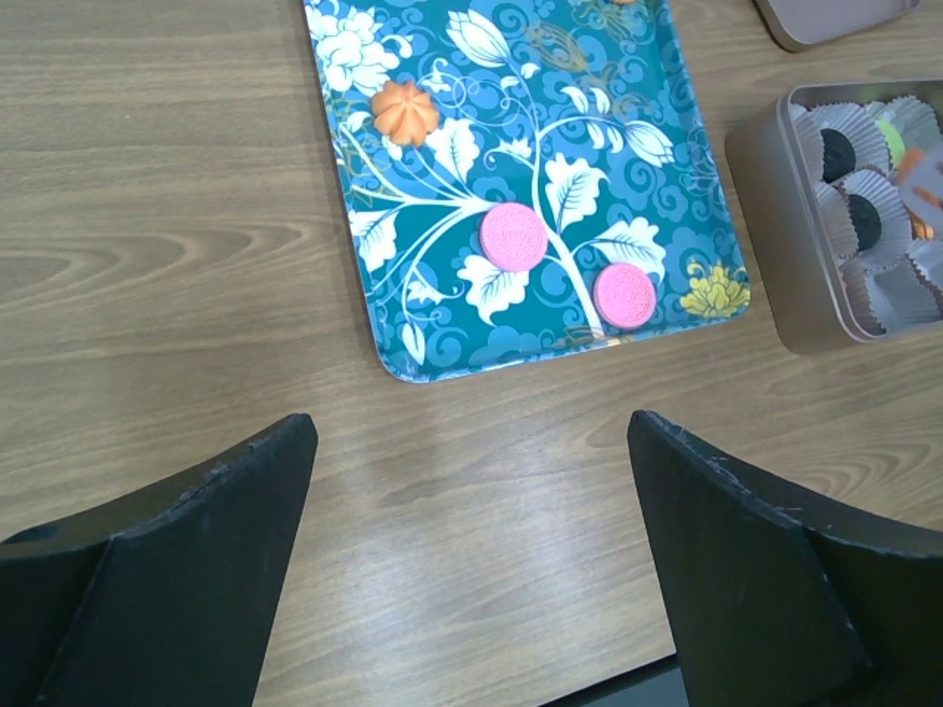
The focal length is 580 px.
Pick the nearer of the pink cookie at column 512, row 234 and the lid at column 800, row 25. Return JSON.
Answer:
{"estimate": "pink cookie"}
